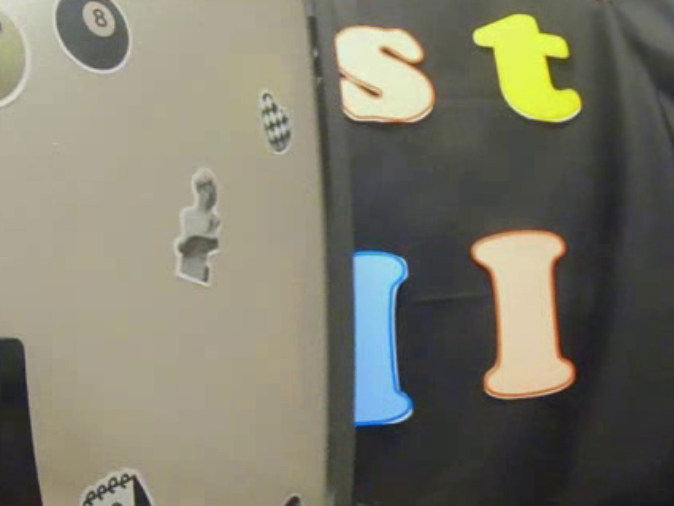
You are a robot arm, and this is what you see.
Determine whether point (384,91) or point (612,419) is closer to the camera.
point (612,419)
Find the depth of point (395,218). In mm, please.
1120 millimetres
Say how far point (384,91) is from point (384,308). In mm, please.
577 millimetres
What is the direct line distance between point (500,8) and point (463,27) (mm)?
142 millimetres
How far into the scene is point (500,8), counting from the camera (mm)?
1194 millimetres
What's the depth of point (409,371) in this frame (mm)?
1062 millimetres
